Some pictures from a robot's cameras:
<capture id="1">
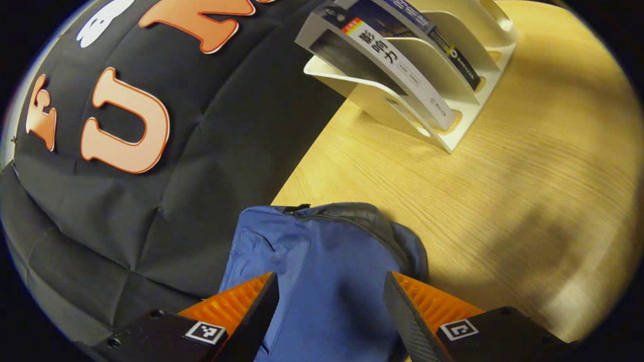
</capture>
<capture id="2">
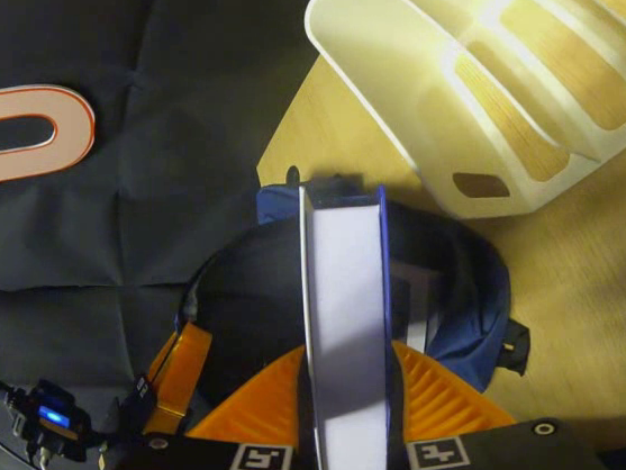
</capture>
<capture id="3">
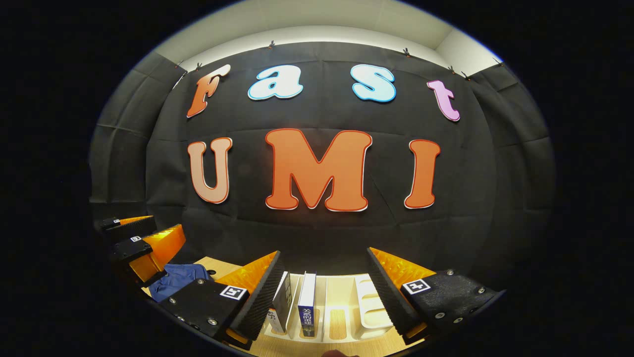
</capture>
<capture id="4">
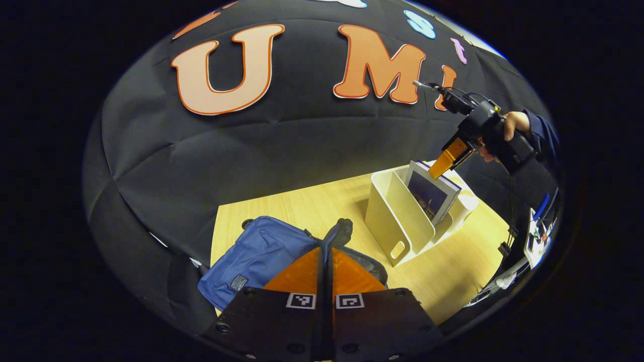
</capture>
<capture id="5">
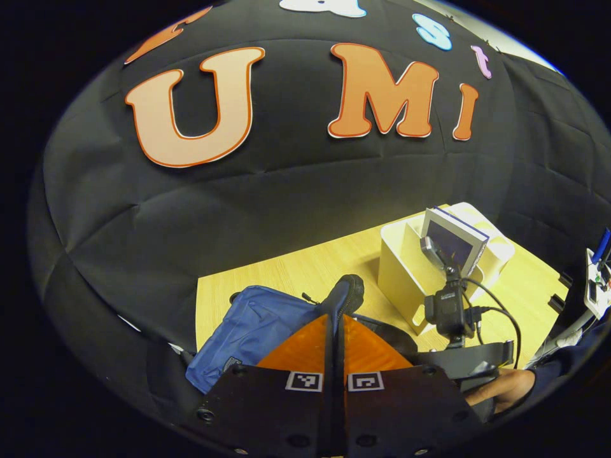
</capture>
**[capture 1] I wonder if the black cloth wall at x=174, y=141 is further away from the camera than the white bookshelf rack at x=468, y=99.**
Yes

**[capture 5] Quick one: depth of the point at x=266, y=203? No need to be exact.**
55 cm.

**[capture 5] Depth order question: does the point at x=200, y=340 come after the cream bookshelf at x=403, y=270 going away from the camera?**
Yes

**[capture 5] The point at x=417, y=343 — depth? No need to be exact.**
33 cm or so.

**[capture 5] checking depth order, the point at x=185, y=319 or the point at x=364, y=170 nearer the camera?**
Pretty sure it's the point at x=364, y=170.

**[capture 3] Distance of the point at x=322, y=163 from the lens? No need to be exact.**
I'd say 51 cm.

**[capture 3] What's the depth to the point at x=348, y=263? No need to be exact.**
Roughly 58 cm from the viewpoint.

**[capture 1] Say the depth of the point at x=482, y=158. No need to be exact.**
That's 20 cm.

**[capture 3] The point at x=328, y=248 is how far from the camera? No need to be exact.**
The depth is 57 cm.

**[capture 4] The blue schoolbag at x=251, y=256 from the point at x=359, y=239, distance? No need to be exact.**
Estimated: 32 cm.

